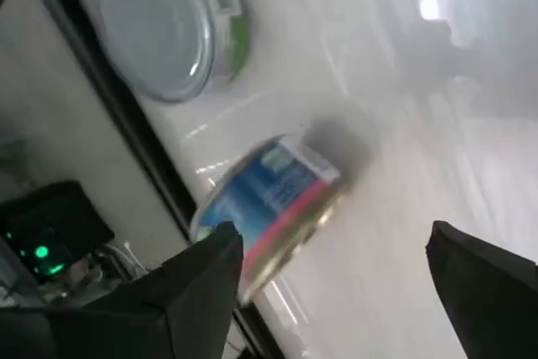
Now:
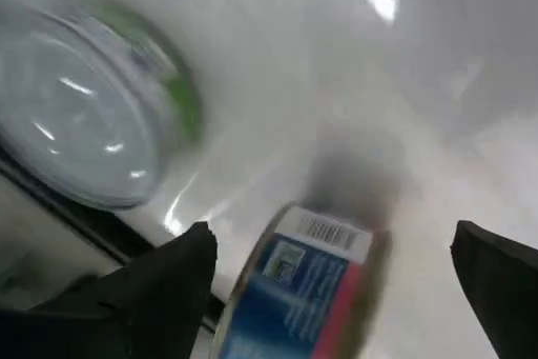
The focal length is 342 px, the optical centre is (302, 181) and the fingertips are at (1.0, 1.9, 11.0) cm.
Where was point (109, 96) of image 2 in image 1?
[187, 12]
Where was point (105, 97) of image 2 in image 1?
[184, 12]
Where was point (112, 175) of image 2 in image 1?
[163, 73]
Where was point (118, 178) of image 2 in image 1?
[166, 76]
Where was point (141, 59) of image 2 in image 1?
out of view
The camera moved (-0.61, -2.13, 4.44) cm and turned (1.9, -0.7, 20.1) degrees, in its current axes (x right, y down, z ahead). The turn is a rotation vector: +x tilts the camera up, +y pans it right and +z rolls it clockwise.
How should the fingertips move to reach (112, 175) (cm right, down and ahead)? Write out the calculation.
Match in image 1: (163, 73)
Lens distortion: small
Corrected for the turn = (163, 73) rotated by (-1.9, 0.7, -20.1) degrees = (142, 138)
Parallax in y = 138 - 175 = -37 px
Pixels from centre = 138 - 181 = -43 px
Depth = (focal length · move down - pixels from centre · move ahead) / parallax = (342 · (-2.13) - (-43) · 4.44) / (-37) = (-728.46 - (-190.92)) / (-37) = -537.54 / (-37) = 14.5 cm
Right of the camera = (x - centre x) · depth / focal length = (112 - 302) · 14.5 / 342 = -8.1 cm
Down from the camera = (y - centre y) · depth / focal length = (175 - 181) · 14.5 / 342 = -0.3 cm
From the fingertips = (right, down, depth) - fingertips = (-8.1, -0.3, 14.5) - (1.0, 1.9, 11.0) = (-9.1, -2.2, 3.5) cm
Between the fingers? no
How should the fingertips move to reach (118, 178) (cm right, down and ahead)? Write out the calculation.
Match in image 1: (166, 76)
Lens distortion: small
Corrected for the turn = (166, 76) rotated by (-1.9, 0.7, -20.1) degrees = (146, 140)
Parallax in y = 140 - 178 = -38 px
Pixels from centre = 140 - 181 = -41 px
Depth = (focal length · move down - pixels from centre · move ahead) / parallax = (342 · (-2.13) - (-41) · 4.44) / (-38) = (-728.46 - (-182.04)) / (-38) = -546.42 / (-38) = 14.4 cm
Right of the camera = (x - centre x) · depth / focal length = (118 - 302) · 14.4 / 342 = -7.7 cm
Down from the camera = (y - centre y) · depth / focal length = (178 - 181) · 14.4 / 342 = -0.1 cm
From the fingertips = (right, down, depth) - fingertips = (-7.7, -0.1, 14.4) - (1.0, 1.9, 11.0) = (-8.7, -2.0, 3.4) cm
Between the fingers? no
